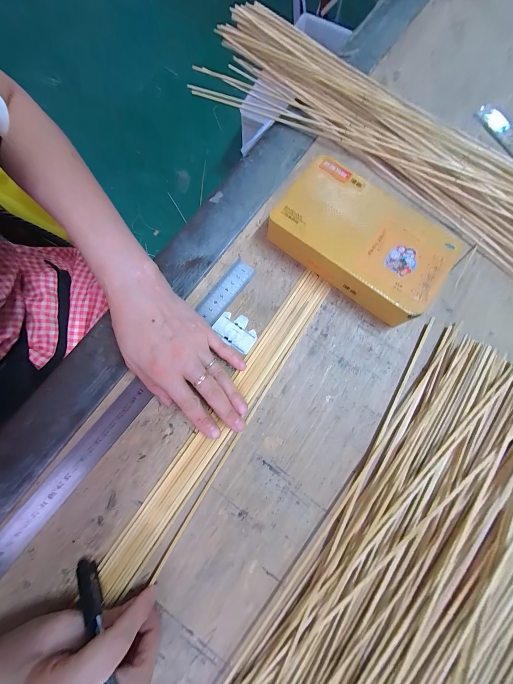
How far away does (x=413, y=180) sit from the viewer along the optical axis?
30.2 centimetres

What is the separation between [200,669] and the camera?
0.208 meters

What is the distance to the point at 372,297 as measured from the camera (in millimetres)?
251

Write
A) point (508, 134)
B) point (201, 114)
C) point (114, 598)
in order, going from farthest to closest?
1. point (201, 114)
2. point (508, 134)
3. point (114, 598)

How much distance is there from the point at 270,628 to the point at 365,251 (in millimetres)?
356

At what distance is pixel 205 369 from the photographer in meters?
0.234

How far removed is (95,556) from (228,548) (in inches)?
4.71

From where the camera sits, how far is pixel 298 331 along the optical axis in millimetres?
265

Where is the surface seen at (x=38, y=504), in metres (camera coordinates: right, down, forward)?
(-0.204, 0.152, 0.228)

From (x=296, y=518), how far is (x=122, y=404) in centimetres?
20.5

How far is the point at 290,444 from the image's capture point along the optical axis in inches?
9.68

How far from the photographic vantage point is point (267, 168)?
306 millimetres

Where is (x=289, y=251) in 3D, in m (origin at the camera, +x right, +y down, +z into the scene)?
(0.038, -0.104, 0.283)

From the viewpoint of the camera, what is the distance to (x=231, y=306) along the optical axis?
0.893 feet

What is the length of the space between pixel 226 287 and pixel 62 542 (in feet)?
0.950

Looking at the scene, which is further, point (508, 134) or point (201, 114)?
point (201, 114)

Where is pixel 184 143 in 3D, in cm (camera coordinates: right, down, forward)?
(-33.5, -92.5, 113.6)

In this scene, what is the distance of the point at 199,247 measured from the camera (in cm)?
28.2

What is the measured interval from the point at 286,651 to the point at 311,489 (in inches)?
4.77

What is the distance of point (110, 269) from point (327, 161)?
0.827 feet

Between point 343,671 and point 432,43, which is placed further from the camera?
point 432,43

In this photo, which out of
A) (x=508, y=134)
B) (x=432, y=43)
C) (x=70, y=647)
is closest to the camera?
(x=70, y=647)

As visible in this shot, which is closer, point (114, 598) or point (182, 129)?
point (114, 598)
